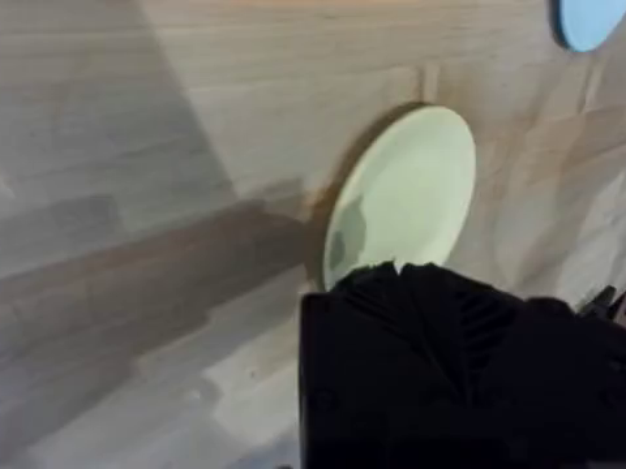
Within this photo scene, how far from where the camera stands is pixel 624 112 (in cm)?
43.8

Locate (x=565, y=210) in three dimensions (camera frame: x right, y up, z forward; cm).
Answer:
(22.5, 2.1, 43.6)

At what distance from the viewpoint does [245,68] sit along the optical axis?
153 mm

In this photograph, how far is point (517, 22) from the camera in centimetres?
25.6

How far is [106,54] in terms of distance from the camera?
0.402ft

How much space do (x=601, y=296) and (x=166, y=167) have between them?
0.72 meters

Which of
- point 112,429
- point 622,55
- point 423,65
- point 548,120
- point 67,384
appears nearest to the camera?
point 67,384

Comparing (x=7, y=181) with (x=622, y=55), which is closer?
(x=7, y=181)

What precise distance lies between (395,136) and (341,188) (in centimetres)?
3.3

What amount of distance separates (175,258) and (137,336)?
0.03m

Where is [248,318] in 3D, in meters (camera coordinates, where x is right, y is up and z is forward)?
(-0.027, -0.036, 0.200)

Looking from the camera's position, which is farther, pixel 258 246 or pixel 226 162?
pixel 258 246

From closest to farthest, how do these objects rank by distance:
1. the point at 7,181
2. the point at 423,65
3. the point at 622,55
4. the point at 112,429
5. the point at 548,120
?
1. the point at 7,181
2. the point at 112,429
3. the point at 423,65
4. the point at 548,120
5. the point at 622,55

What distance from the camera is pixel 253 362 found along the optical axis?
0.705 ft

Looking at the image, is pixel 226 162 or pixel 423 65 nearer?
pixel 226 162

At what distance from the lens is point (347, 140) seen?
0.20 m

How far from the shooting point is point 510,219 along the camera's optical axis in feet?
1.17

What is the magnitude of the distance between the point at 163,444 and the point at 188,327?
0.06 m

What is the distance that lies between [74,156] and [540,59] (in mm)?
271

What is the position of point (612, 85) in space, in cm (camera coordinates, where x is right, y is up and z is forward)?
(23.8, 11.9, 39.2)

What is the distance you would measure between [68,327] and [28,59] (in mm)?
78

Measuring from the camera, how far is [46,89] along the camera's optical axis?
0.12 m

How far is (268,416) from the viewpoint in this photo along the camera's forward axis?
0.24 m
